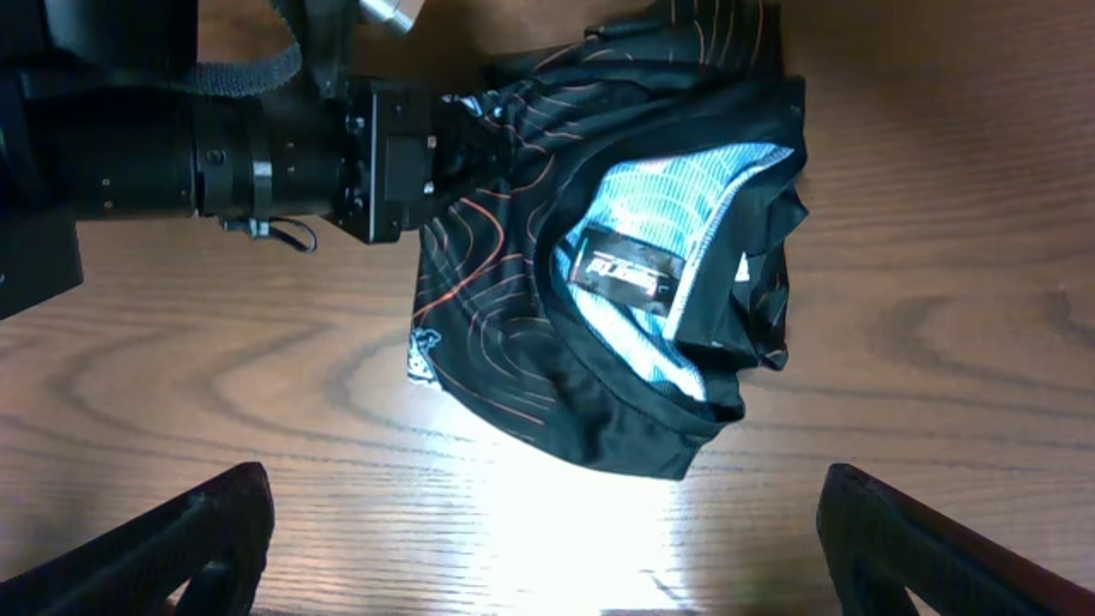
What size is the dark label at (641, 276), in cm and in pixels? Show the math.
True size ≈ 5.3 cm
Edges: (578, 255), (677, 288)
Size in the image = √((677 - 578)² + (288 - 255)²) = 104 px
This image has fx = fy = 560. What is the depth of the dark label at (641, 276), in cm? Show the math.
Depth = focal length × true size / size in the image = 560 × 5.3 / 104 = 28.5 cm
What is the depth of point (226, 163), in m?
0.197
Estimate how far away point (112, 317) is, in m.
0.377
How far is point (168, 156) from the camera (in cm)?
18.5
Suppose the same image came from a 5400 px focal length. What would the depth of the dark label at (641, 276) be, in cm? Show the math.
Depth = focal length × true size / size in the image = 5400 × 5.3 / 104 = 275.2 cm
